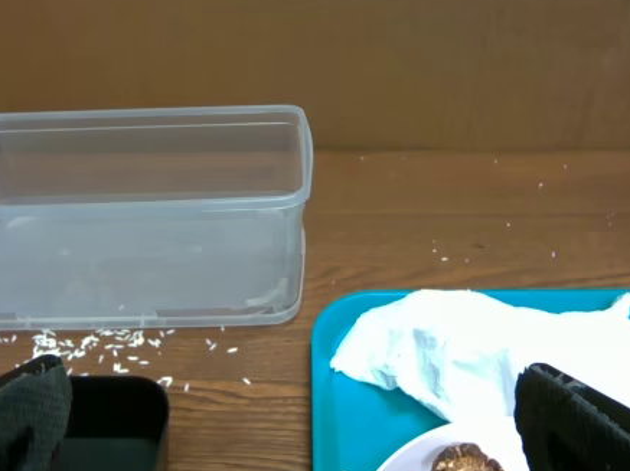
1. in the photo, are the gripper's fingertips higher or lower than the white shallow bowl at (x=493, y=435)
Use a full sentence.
The gripper's fingertips are higher in the photo.
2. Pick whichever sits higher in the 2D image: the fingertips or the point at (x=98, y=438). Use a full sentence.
The fingertips are higher in the 2D image.
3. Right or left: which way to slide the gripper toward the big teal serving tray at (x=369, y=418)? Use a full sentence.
The lateral correction needed for the big teal serving tray at (x=369, y=418) is to the right.
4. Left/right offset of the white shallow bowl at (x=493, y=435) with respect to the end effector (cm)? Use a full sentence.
Taken left-right from the claw, the white shallow bowl at (x=493, y=435) is located 10.2 centimeters to the right.
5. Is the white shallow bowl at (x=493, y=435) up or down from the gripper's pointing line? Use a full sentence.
In the gripper's frame, pointing straight at the white shallow bowl at (x=493, y=435) requires the gripper to move down.
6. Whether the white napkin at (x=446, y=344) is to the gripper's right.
yes
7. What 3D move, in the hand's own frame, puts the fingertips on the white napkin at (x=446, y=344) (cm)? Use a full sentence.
Measured from the fingertips in the gripper frame, the white napkin at (x=446, y=344) lies 8.5 centimeters to the right, 10.9 centimeters down and 13.4 centimeters forward.
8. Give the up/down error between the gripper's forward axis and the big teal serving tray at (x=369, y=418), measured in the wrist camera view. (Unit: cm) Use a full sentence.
Viewed through the wrist-mounted camera, the big teal serving tray at (x=369, y=418) is displaced vertically from the gripper's boresight by 15.0 centimeters down.
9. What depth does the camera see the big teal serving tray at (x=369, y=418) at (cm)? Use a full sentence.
The z-distance from the camera to the big teal serving tray at (x=369, y=418) is 26.8 centimeters.
